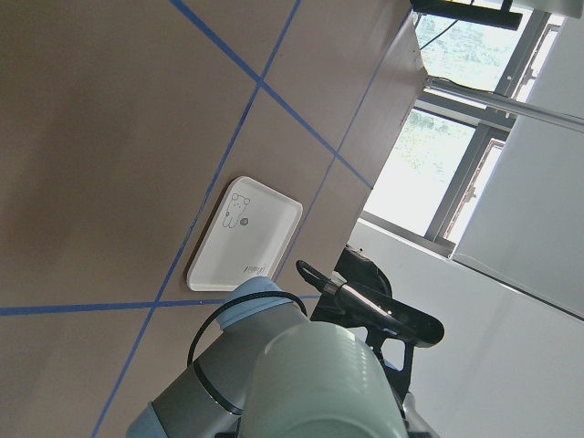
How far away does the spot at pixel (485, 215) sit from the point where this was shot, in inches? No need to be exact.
92 in
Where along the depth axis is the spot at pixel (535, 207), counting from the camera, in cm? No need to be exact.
223 cm
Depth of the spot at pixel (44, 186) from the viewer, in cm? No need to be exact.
45 cm
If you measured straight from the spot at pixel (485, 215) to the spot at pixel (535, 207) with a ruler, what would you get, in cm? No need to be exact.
24 cm
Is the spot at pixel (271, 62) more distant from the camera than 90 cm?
Nope
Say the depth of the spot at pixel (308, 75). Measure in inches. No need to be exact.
31 in
